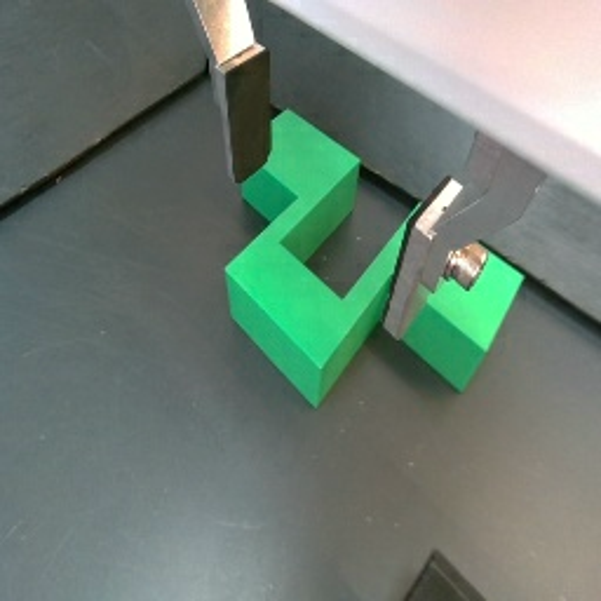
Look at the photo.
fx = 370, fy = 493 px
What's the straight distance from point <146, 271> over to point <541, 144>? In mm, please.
200 millimeters.

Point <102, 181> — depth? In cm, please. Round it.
25 centimeters.

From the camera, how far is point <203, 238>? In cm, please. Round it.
23 centimeters.

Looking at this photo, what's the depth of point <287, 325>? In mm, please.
165 millimeters.

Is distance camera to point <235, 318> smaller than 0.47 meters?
Yes.

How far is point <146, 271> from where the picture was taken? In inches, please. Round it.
8 inches.

